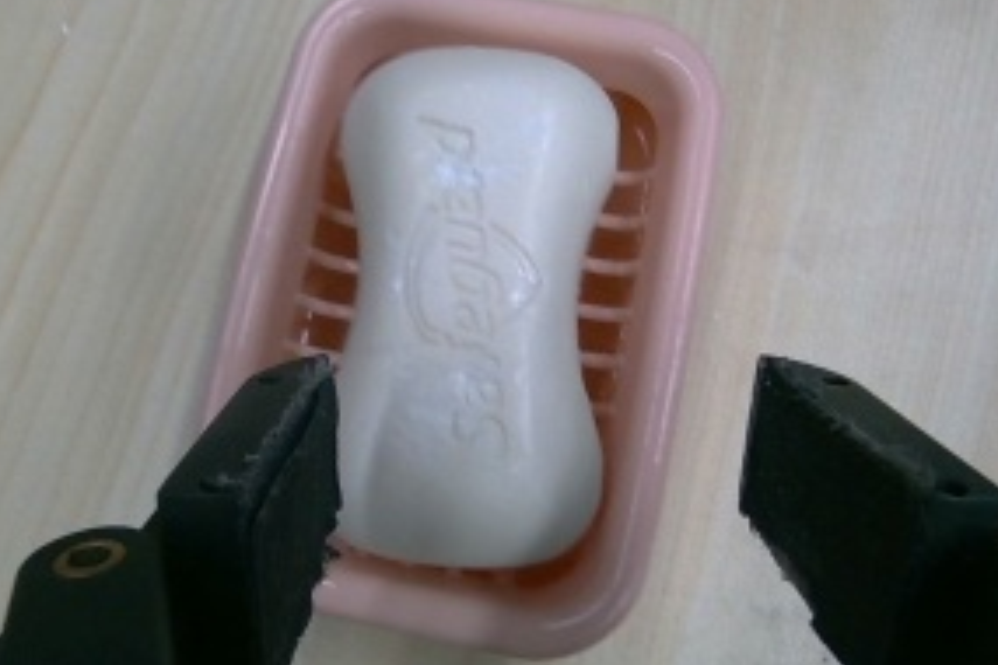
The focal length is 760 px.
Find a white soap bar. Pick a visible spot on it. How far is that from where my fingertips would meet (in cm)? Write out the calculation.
Where the fingertips would meet: pixel (541, 414), depth ≈ 11.4 cm
White soap bar: pixel (477, 127), depth ≈ 12.7 cm
Ahead = object depth - fingertip depth = 12.7 - 11.4 = 1.3 cm
Right of the fingertips ≈ -0.9 cm
Down from the fingertips ≈ -4.7 cm
Straight-line distance = √(ahead² + right² + down²) = √(1.3² + (-0.9)² + (-4.7)²) = 5.0 cm
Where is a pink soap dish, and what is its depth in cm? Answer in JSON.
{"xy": [530, 614], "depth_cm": 13.2}
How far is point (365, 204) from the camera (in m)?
0.130
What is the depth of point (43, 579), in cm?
6.4
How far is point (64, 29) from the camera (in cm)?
18.3
